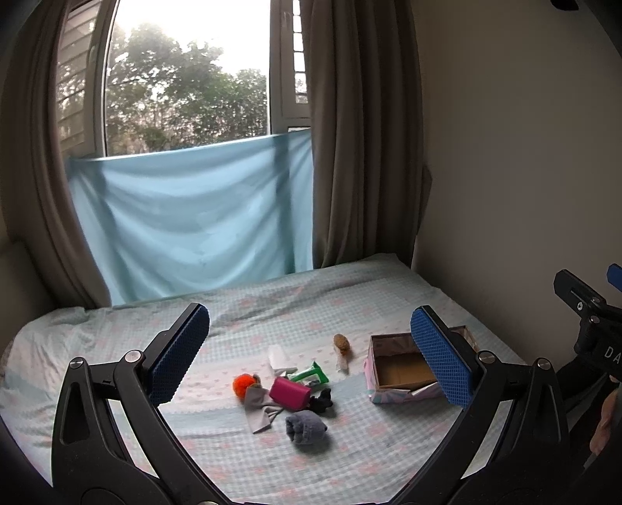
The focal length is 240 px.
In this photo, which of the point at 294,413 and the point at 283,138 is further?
the point at 283,138

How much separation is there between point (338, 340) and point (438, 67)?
121.0 cm

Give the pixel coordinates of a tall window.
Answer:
(187, 77)

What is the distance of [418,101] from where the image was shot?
0.929 m

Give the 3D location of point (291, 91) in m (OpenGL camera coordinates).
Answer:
(-0.088, 0.698, -0.985)

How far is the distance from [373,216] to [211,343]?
0.919 meters

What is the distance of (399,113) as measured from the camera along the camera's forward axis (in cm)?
96.5

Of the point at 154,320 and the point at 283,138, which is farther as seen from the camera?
the point at 283,138

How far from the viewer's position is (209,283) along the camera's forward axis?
1191 mm

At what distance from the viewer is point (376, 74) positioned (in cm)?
85.1

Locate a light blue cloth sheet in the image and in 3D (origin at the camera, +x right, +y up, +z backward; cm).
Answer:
(195, 224), at (-55.3, 6.6, -105.8)

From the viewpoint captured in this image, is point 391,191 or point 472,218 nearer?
point 472,218

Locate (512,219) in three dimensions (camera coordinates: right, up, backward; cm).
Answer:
(74.5, 6.9, -64.2)

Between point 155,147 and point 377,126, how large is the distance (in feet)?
3.352

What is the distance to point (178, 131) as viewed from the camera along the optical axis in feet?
2.946

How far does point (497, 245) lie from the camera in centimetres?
72.5

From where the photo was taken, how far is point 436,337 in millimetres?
86

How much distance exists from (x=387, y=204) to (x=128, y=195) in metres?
1.282

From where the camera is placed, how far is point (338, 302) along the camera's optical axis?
0.907 m
